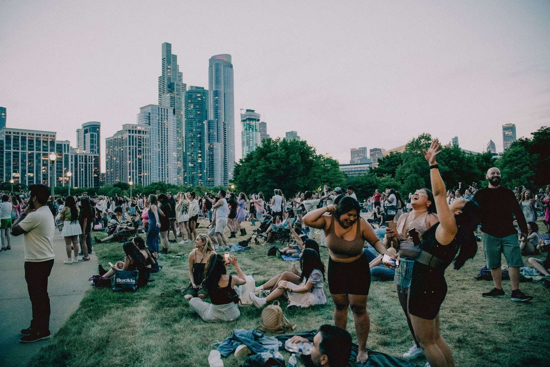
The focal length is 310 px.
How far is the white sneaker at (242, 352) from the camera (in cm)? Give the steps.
Edges: (235, 357), (248, 347)
Physical size across the view ≈ 20.3 cm
Size in pixels = √((248 − 235)² + (357 − 347)²) = 16 px
Depth = focal length × physical size / size in pixels = 310 × 20.3 / 16 = 393.3 cm
